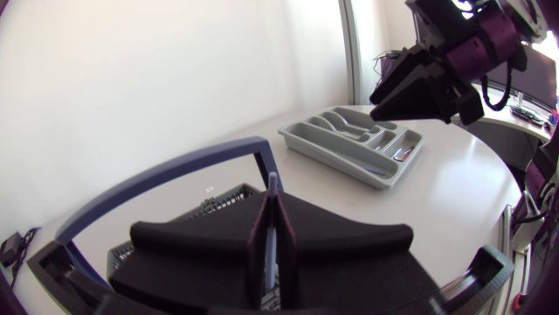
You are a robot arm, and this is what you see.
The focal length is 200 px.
### Is the surface at (315,167) nearer to the camera than the blue handle near (175,176), or the other way round?
the blue handle near (175,176)

### How far does the surface at (429,230) lie from the point of view of this shot?
0.232 meters

### Tell me how far into the scene the surface at (197,34) sits, measured from the camera.
0.595 meters

### Is the surface at (293,57) set back farther from the camera than the surface at (403,13)?
no

### At what distance from the camera does the surface at (376,52) appear?
1.457 meters

